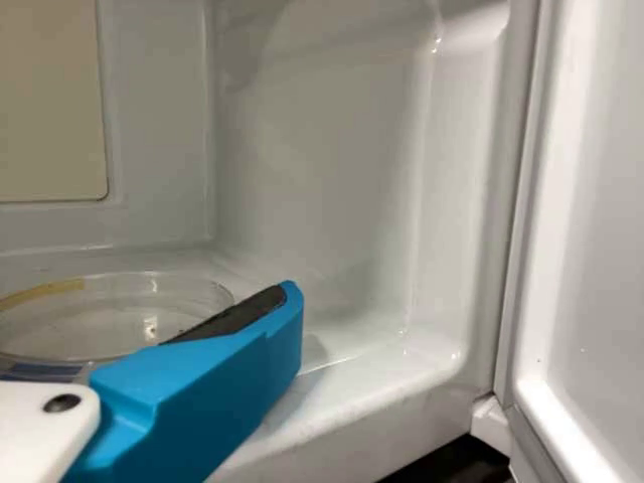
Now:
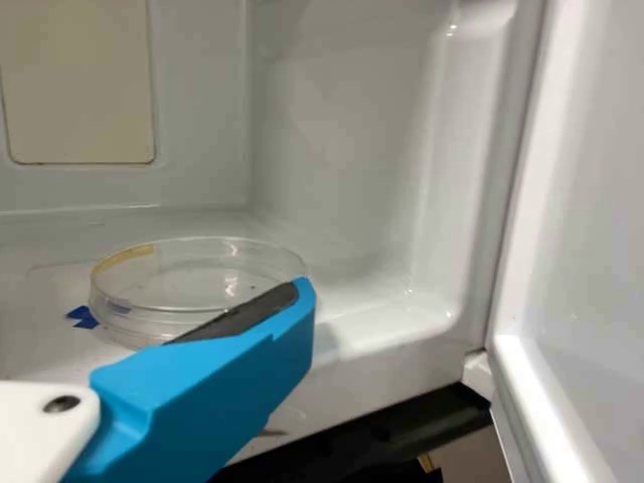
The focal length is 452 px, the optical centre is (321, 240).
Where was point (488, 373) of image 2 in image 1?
[502, 422]
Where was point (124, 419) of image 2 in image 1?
on the gripper
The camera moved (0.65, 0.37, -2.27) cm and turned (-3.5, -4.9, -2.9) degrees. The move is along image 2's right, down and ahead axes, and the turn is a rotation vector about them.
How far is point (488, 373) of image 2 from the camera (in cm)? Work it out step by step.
Match in image 1: (502, 422)
Lens distortion: small
Without the rotation = (502, 422) rotated by (3.5, 4.9, 2.9) degrees = (535, 407)
Parallax in x = 535 − 488 = 47 px
Pixels from centre = 535 − 321 = 214 px
Depth = (focal length × move right − pixels from centre × move ahead) / parallax = (452 × 0.65 − 214 × (-2.27)) / 47 = (293.8 − (-485.78)) / 47 = 779.58 / 47 = 16.6 cm
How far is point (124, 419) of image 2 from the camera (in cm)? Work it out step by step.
Match in image 1: it moves with the camera, so can't triangulate
Depth ≈ 6.5 cm
